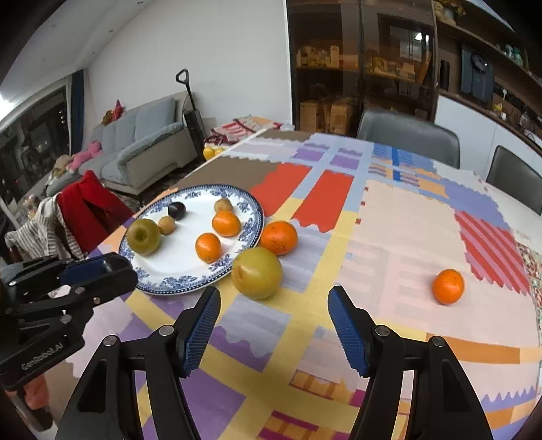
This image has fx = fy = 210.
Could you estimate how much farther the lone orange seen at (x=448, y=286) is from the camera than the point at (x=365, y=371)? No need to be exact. 9 cm
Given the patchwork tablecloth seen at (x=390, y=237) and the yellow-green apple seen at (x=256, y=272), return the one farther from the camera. The patchwork tablecloth
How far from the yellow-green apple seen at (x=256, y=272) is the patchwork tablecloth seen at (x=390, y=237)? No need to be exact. 19 cm
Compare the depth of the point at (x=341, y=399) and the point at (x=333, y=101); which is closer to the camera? The point at (x=341, y=399)
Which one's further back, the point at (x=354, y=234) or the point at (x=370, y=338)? The point at (x=354, y=234)
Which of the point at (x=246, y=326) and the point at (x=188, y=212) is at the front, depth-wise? The point at (x=246, y=326)
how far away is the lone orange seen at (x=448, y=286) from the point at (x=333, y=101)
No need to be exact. 131 cm
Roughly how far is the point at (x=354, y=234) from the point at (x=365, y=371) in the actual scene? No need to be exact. 21 cm
